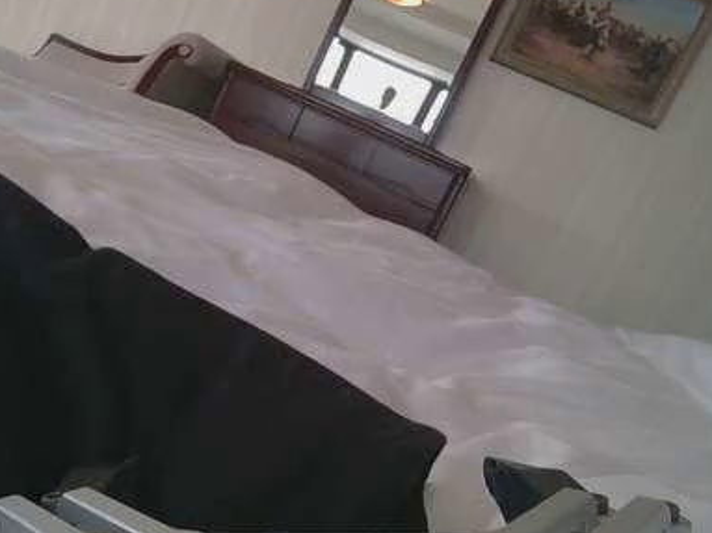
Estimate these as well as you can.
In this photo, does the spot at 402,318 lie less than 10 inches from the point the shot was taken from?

no

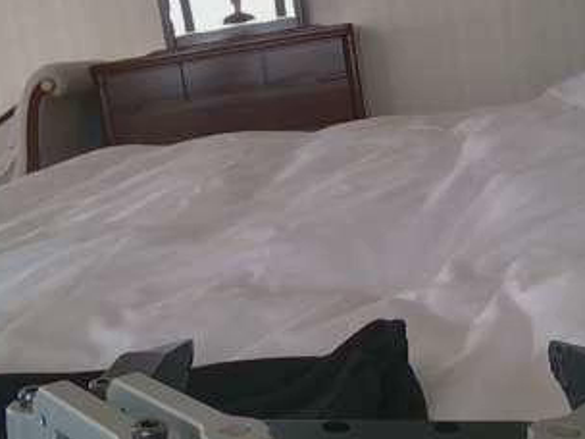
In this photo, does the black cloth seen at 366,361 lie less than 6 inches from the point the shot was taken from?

no

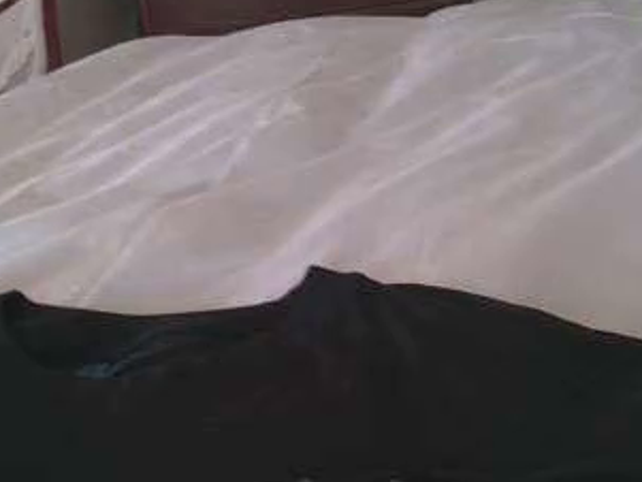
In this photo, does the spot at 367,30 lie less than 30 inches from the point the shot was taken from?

no

